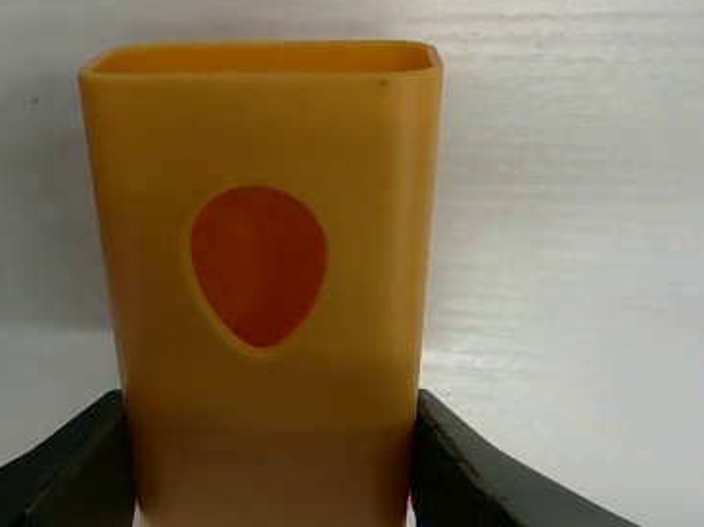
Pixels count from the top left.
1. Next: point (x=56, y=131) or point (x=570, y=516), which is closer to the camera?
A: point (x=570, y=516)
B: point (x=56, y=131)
A
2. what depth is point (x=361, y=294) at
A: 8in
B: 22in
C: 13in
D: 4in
D
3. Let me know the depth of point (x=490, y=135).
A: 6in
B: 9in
A
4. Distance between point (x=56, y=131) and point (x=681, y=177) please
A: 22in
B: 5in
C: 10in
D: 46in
B
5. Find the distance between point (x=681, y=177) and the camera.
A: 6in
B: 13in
A
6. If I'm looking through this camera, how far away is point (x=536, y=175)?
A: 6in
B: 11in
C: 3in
A
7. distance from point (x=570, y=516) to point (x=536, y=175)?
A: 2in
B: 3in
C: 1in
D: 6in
B
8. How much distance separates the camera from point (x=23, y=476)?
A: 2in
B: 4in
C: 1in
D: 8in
B
